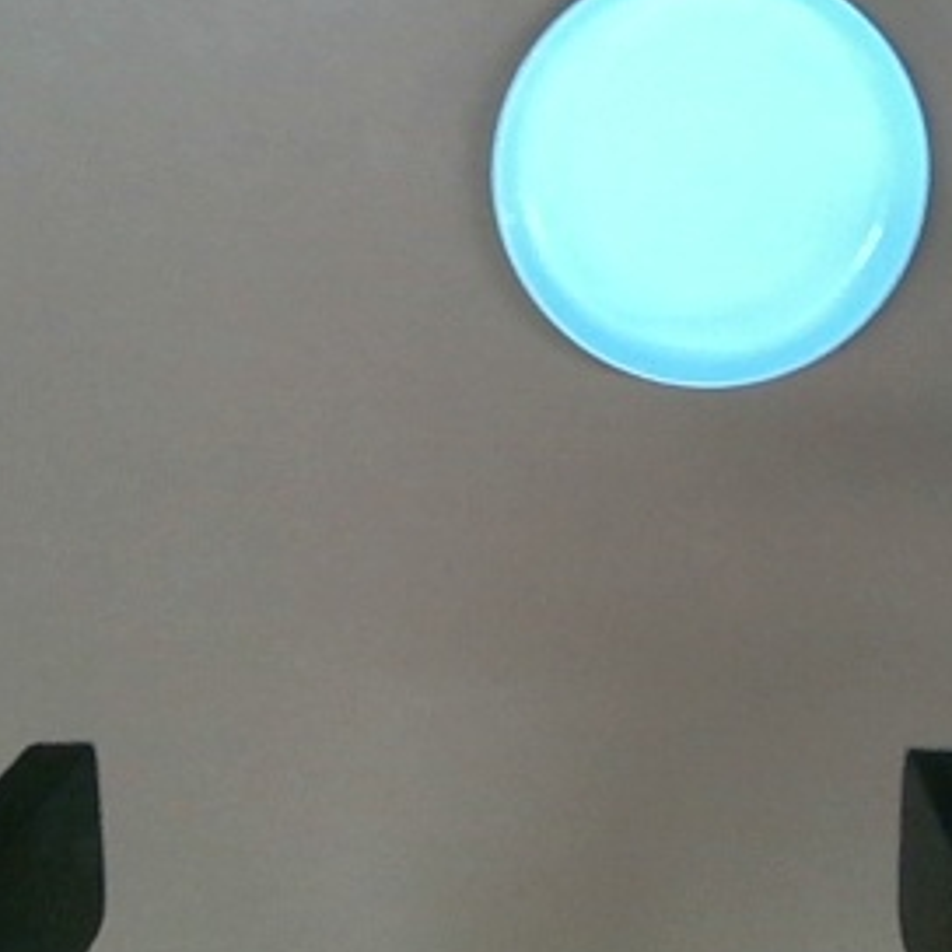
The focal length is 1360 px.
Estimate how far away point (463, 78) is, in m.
0.595
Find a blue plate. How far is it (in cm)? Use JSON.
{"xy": [708, 131], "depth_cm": 58.9}
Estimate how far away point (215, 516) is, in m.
0.635
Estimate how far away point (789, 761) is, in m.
0.652
